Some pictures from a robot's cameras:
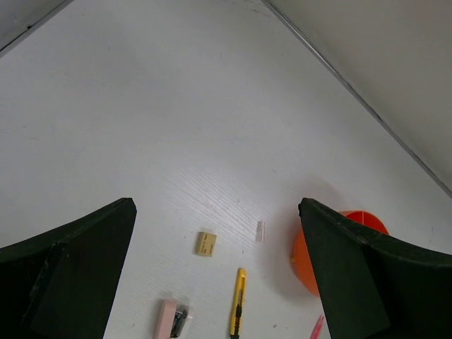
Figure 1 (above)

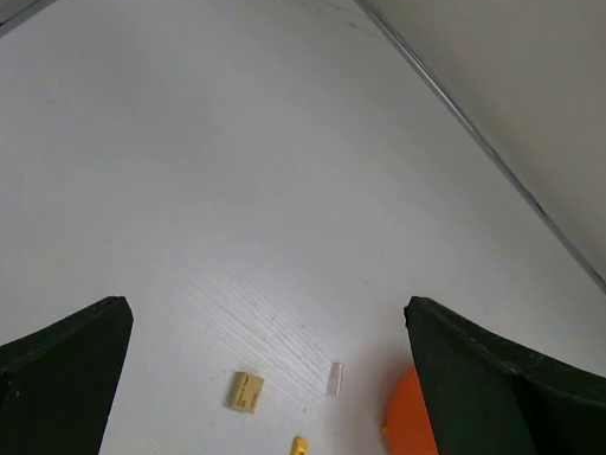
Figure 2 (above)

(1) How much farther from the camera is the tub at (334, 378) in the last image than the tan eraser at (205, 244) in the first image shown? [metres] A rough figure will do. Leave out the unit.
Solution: 0.06
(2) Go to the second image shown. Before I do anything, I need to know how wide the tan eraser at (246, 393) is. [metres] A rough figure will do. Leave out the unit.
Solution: 0.03
